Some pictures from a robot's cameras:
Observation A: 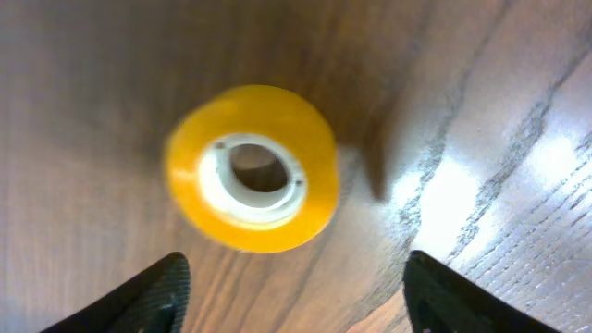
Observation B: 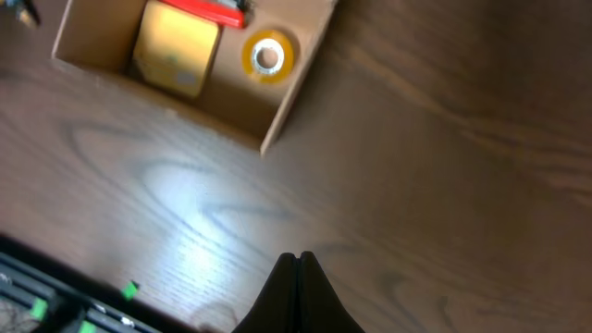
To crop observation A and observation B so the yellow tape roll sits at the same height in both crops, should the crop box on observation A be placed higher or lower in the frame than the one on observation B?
lower
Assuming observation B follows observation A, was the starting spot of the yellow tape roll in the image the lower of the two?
yes
